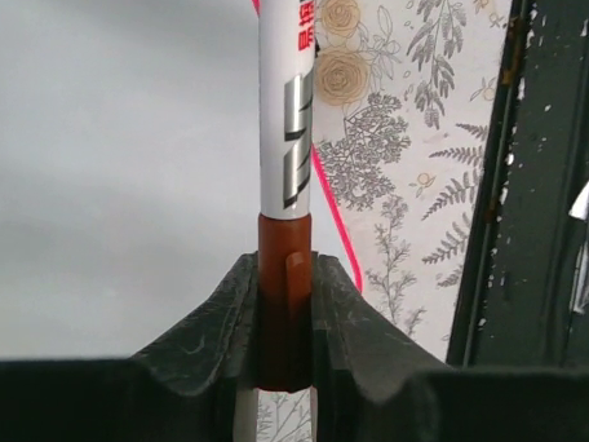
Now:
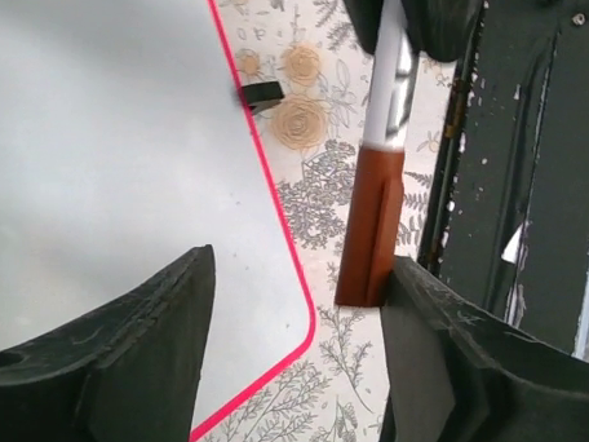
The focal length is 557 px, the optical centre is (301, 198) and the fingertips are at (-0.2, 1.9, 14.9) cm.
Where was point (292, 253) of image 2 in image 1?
[336, 217]
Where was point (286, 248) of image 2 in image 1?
[328, 212]
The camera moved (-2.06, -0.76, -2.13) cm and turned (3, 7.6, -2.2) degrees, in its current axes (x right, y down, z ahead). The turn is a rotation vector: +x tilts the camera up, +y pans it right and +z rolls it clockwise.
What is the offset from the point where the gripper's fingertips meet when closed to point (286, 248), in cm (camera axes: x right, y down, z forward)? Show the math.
In image 1: (328, 212)
Lens distortion: small
Without the rotation = (328, 212) rotated by (-3, -7.6, 2.2) degrees = (253, 241)
Parallax in x = 253 − 286 = -33 px
Pixels from centre = 253 − 301 = -48 px
Depth = (focal length × move right − pixels from centre × move ahead) / parallax = (557 × (-2.06) − (-48) × (-2.13)) / (-33) = (-1147.42 − 102.24) / (-33) = -1249.66 / (-33) = 37.9 cm
Right of the camera = (x − centre x) × depth / focal length = (286 − 301) × 37.9 / 557 = -1.0 cm
Down from the camera = (y − centre y) × depth / focal length = (248 − 198) × 37.9 / 557 = 3.4 cm
From the fingertips = (right, down, depth) − fingertips = (-1.0, 3.4, 37.9) − (-0.2, 1.9, 14.9) = (-0.8, 1.5, 23.0) cm
Between the fingers? no
